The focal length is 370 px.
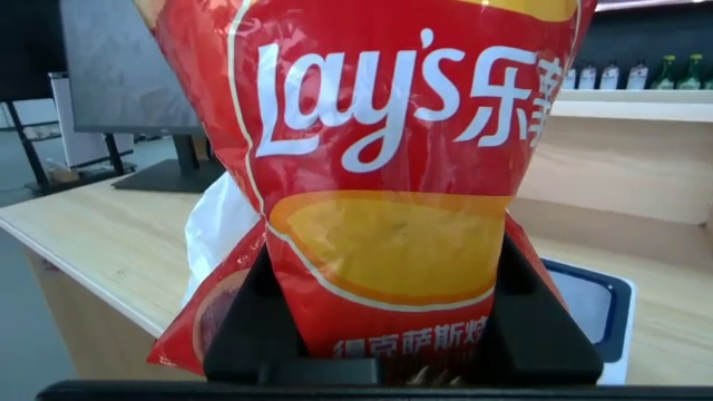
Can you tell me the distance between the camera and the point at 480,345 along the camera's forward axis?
0.254 feet

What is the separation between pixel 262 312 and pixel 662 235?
0.556 m

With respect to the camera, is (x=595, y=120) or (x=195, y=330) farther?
(x=595, y=120)

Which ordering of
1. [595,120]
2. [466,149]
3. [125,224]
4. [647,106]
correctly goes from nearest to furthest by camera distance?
[466,149]
[647,106]
[595,120]
[125,224]

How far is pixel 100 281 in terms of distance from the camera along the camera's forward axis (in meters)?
0.460

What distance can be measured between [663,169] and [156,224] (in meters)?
0.742

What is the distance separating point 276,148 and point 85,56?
2.999 ft

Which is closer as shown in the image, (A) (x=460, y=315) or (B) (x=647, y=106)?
(A) (x=460, y=315)

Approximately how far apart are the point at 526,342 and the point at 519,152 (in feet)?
0.118

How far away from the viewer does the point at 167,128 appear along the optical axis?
72.3 centimetres

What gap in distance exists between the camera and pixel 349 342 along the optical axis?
69 mm

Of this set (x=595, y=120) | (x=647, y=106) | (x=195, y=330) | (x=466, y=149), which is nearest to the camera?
(x=466, y=149)

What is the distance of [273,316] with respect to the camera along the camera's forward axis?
0.075 meters

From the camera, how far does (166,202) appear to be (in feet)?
2.215

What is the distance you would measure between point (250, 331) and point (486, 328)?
4.9cm

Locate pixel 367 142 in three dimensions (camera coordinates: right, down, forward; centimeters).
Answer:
(0.2, -0.9, 5.7)

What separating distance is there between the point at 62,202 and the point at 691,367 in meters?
0.976

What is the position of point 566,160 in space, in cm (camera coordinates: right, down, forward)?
(30.7, -6.0, 53.6)

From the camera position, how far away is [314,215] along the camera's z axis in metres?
0.061

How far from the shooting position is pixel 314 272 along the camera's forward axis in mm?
64

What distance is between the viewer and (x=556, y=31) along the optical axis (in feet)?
0.203

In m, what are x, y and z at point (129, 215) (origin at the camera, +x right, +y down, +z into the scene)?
(-0.399, 0.024, 0.638)
